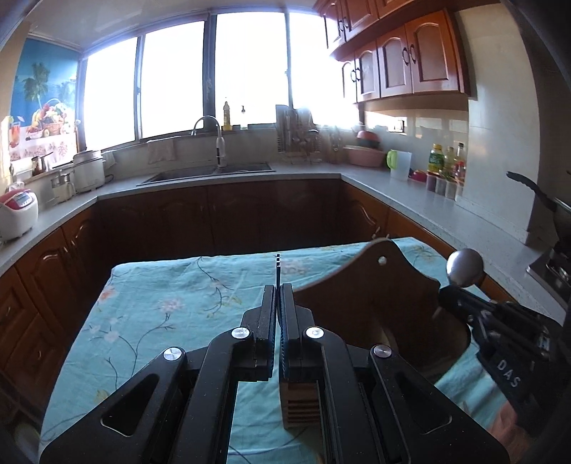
[request] the depth at the surface at column 156, row 92, in centimetres? Round it. Leave out the unit.
[reply] 138
[request] Based on this photo, what's the distance between the surface at column 156, row 92 and the surface at column 216, row 271, in centimetres? Round it. Leave out the unit.
[reply] 182
[request] How far off is the surface at column 275, row 141 from whoever took this picture, in centimetres? Round it. Leave out the unit.
[reply] 150
